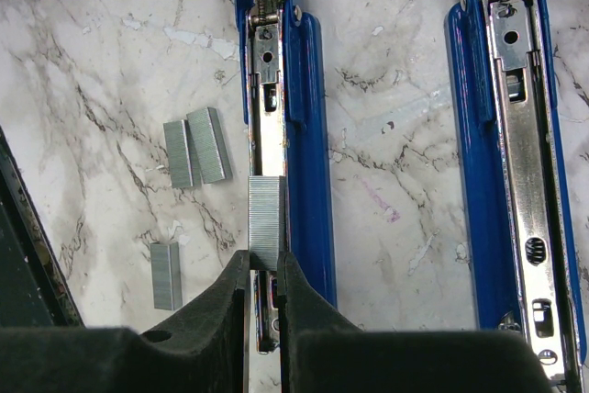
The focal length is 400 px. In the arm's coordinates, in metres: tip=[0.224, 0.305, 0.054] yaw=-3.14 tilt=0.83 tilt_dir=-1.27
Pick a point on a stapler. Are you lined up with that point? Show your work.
Stapler: pixel (308, 124)
Where the gripper would land if it went straight down: (299, 241)
Error right in the image ~ 0.008 m
Error up in the image ~ 0.052 m
Image right, in the arm's axes = (cos(yaw), sin(yaw)) = (cos(-3.14), sin(-3.14)) = (-1.000, -0.002)
Image up, in the arm's axes = (-sin(yaw), cos(yaw)) = (0.002, -1.000)
Move = error right * image right + error up * image up = 0.008 * (-1.000, -0.002) + 0.052 * (0.002, -1.000) = (-0.008, -0.052) m
New position = tip + move = (0.224, 0.305) + (-0.008, -0.052) = (0.216, 0.253) m
Distance to move = sqrt((-0.008)**2 + (-0.052)**2) = 0.053 m
Lined up (within 0.02 m)? 0.053 >= 0.02, so no
